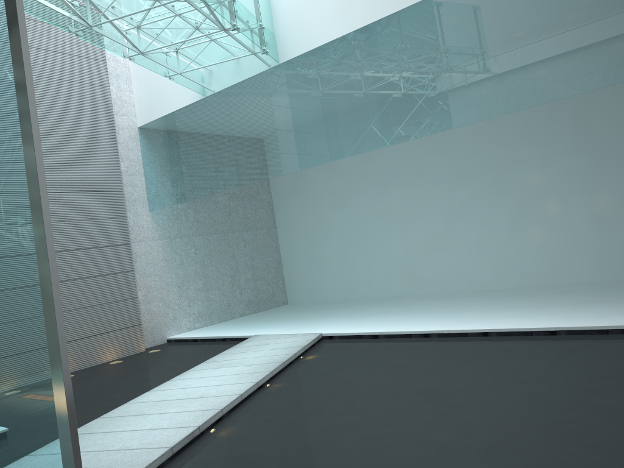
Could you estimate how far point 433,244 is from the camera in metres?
6.88

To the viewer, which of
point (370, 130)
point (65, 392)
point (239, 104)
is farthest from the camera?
point (239, 104)

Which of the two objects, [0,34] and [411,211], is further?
[411,211]

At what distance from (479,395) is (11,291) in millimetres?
2254

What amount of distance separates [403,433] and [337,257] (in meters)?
5.42

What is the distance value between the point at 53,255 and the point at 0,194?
462 millimetres

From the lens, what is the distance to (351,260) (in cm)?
767

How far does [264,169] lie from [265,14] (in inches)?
58.6

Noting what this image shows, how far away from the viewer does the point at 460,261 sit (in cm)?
667

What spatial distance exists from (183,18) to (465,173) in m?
3.75

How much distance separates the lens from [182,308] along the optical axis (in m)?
6.90

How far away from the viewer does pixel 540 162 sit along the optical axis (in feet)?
19.8

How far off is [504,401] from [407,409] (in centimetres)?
47

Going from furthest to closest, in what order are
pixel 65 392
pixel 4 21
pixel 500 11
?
1. pixel 500 11
2. pixel 4 21
3. pixel 65 392

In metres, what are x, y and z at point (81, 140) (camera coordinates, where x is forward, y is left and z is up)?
(5.98, 2.55, 0.83)

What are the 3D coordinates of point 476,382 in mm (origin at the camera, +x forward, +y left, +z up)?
(3011, -919, -932)

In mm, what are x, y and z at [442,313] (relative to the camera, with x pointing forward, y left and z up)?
(5213, -1256, -948)

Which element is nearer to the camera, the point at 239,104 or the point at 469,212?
the point at 239,104

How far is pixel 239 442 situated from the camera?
104 inches

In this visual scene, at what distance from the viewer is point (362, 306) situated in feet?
21.9

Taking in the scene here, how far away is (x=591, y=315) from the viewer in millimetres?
4026

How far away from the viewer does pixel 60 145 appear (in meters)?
5.77

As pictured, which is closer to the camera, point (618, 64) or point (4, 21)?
point (4, 21)
